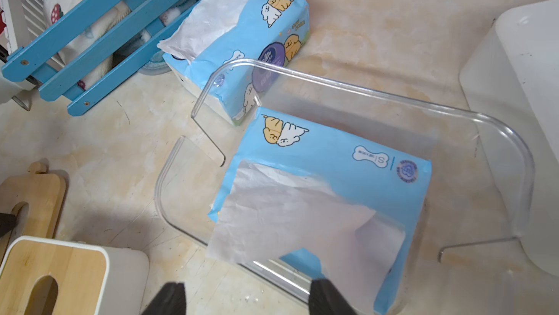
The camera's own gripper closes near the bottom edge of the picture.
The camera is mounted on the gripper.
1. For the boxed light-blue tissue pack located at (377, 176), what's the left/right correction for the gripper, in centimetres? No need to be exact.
right: 9
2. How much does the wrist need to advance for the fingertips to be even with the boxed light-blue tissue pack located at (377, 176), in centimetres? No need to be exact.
9
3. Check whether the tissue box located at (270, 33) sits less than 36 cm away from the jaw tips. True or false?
True
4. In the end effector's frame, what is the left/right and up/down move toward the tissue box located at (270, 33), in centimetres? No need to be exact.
right: 2, up: 7
